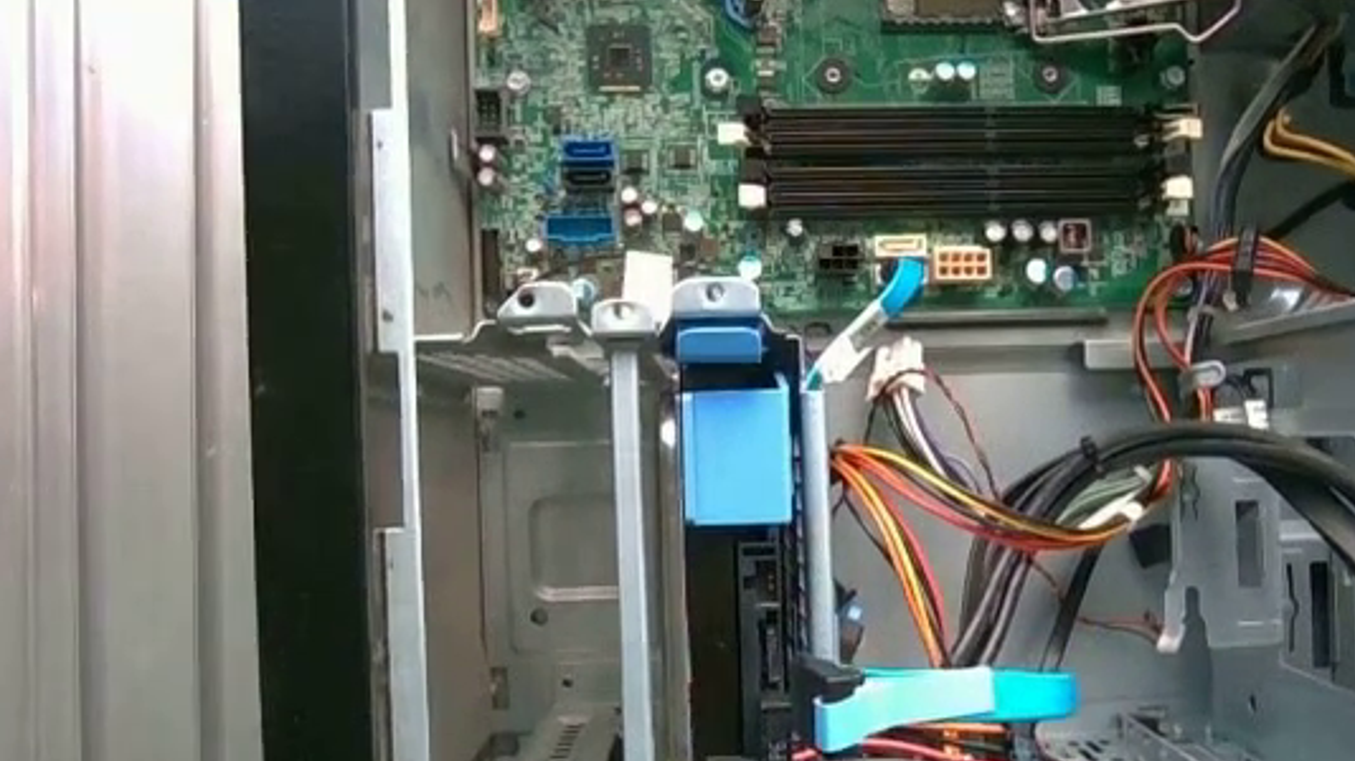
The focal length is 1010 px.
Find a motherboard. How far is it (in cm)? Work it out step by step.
Location: (777, 62)
Edges: (475, 64), (1188, 64)
Size in pixels = 1188 - 475 = 713 px
Physical size ≈ 24.7 cm
Distance from the camera = focal length · physical size / size in pixels = 1010 · 24.7 / 713 = 35.0 cm
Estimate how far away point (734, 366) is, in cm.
20.2
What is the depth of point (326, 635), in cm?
17.5
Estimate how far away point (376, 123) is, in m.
0.184
